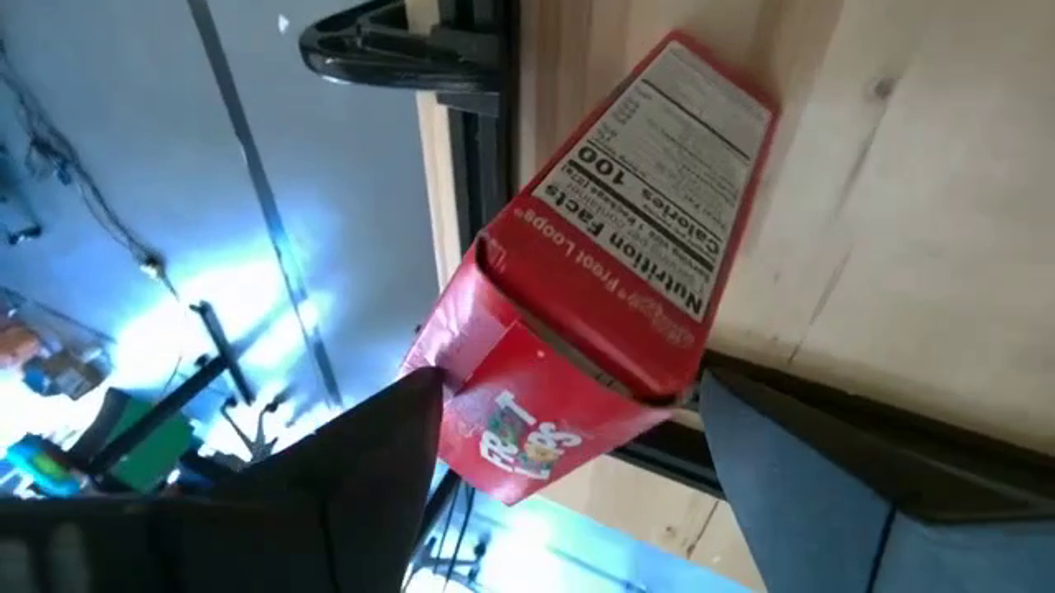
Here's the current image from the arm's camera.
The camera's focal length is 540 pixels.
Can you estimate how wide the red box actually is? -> Probably around 40 mm.
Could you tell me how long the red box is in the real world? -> close to 134 mm
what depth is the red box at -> Roughly 84 mm.
